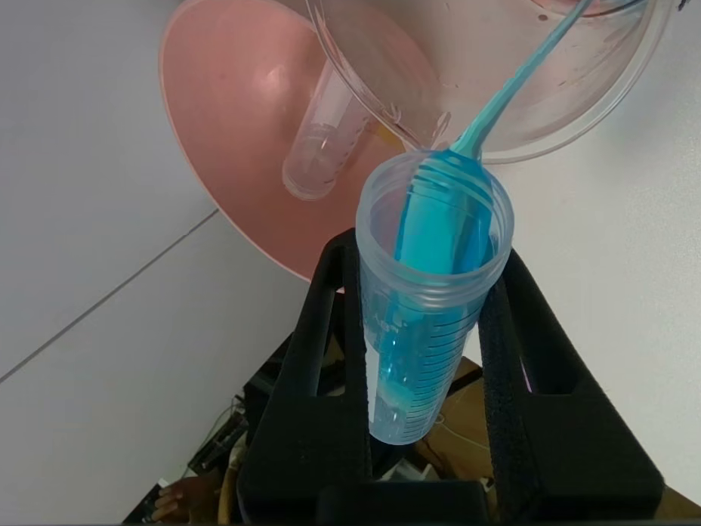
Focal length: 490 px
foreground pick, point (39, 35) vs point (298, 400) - Point (298, 400).
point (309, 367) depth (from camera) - 3.4 inches.
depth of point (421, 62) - 8.3 inches.
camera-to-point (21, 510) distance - 17.4 inches.
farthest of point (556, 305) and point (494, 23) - Point (556, 305).
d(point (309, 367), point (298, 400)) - 0.3 inches.
